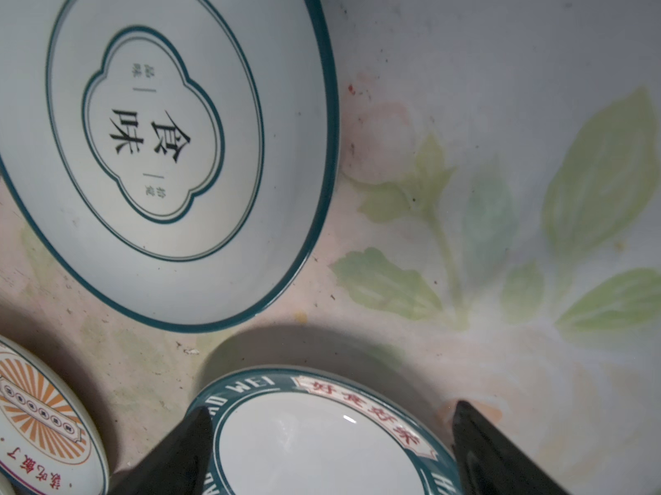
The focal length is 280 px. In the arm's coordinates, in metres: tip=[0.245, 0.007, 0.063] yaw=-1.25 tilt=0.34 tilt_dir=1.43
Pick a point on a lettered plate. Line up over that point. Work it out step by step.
Lettered plate: pixel (16, 408)
Going straight down, the gripper lands at: (355, 327)
Gap right in the image ≈ -0.298 m
Gap up in the image ≈ -0.120 m
Image right, in the arm's axes = (cos(yaw), sin(yaw)) = (cos(-1.25), sin(-1.25)) = (0.315, -0.949)
Image up, in the arm's axes = (-sin(yaw), cos(yaw)) = (0.949, 0.315)
Move = gap right × image right + gap up × image up = -0.298 × (0.315, -0.949) + (-0.120) × (0.949, 0.315) = (-0.208, 0.245) m
Goal = tip + move = (0.245, 0.007) + (-0.208, 0.245) = (0.037, 0.252) m
Length of the move = √((-0.208)² + 0.245²) = 0.321 m
Lined up already (within 0.02 m)? 0.321 ≥ 0.02, so no
